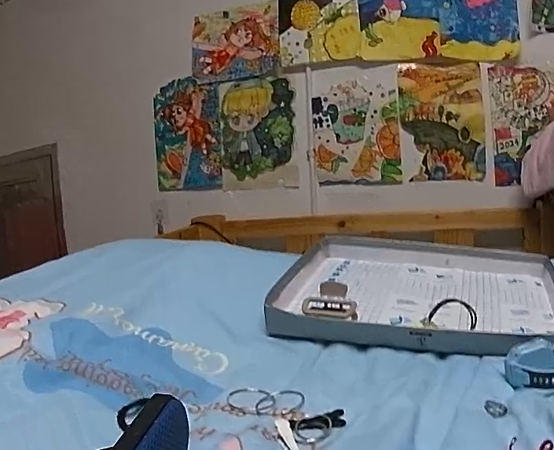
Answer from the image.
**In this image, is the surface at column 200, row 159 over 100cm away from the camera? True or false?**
True

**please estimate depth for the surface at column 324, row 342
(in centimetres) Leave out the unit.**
54

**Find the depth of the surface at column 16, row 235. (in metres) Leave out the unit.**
1.90

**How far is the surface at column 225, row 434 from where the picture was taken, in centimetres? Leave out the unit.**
36

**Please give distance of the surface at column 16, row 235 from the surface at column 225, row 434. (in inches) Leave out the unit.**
75

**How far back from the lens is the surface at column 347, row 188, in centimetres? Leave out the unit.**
147

